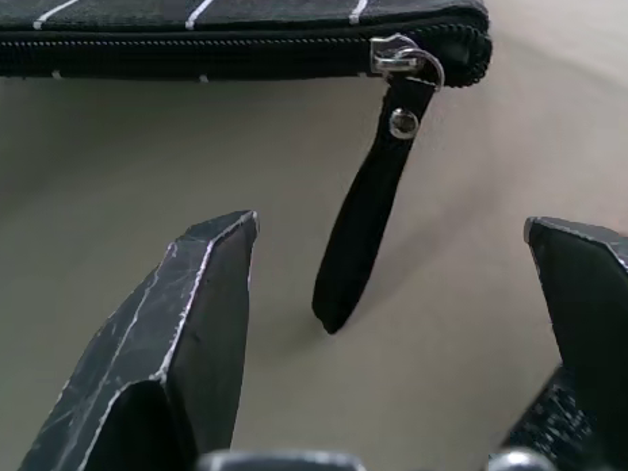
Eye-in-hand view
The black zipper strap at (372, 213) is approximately 11 mm in width.
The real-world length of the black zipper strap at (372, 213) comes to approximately 64 mm.
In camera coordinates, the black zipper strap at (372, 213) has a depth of 124 mm.
